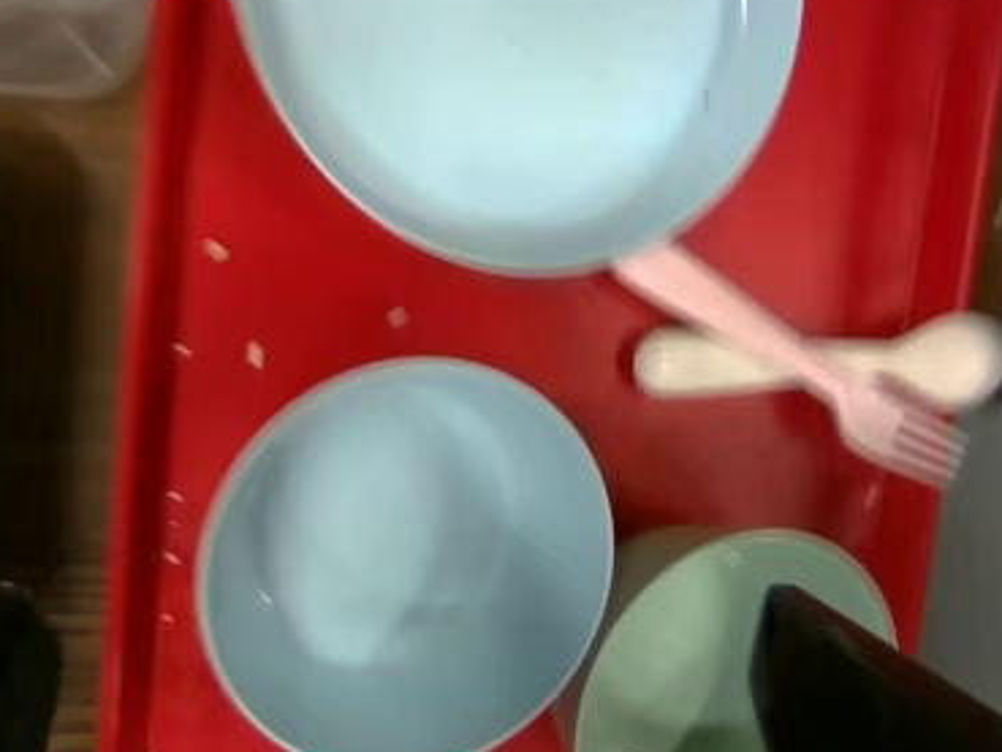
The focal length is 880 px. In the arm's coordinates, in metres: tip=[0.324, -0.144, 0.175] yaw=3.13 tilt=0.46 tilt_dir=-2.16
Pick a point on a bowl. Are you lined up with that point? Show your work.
Bowl: at (408, 549)
Spot straight below the gripper: (245, 387)
Offset right in the image ≈ 0.053 m
Offset up in the image ≈ -0.055 m
Image right, in the arm's axes = (cos(yaw), sin(yaw)) = (cos(3.13), sin(3.13)) = (-1.000, 0.012)
Image up, in the arm's axes = (-sin(yaw), cos(yaw)) = (-0.012, -1.000)
Move = offset right × image right + offset up × image up = 0.053 × (-1.000, 0.012) + (-0.055) × (-0.012, -1.000) = (-0.052, 0.056) m
Target = tip + move = (0.324, -0.144) + (-0.052, 0.056) = (0.272, -0.088) m
Length of the move = √((-0.052)² + 0.056²) = 0.076 m
Lined up (within 0.02 m)? 0.076 ≥ 0.02, so no
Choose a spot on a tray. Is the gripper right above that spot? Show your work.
Tray: at (843, 232)
Spot straight below the gripper: (245, 387)
Offset right in the image ≈ 0.217 m
Offset up in the image ≈ 0.052 m
Image right, in the arm's axes = (cos(yaw), sin(yaw)) = (cos(3.13), sin(3.13)) = (-1.000, 0.012)
Image up, in the arm's axes = (-sin(yaw), cos(yaw)) = (-0.012, -1.000)
Move = offset right × image right + offset up × image up = 0.217 × (-1.000, 0.012) + 0.052 × (-0.012, -1.000) = (-0.218, -0.049) m
Target = tip + move = (0.324, -0.144) + (-0.218, -0.049) = (0.106, -0.193) m
Length of the move = √((-0.218)² + (-0.049)²) = 0.223 m
Lined up (within 0.02 m)? 0.223 ≥ 0.02, so no
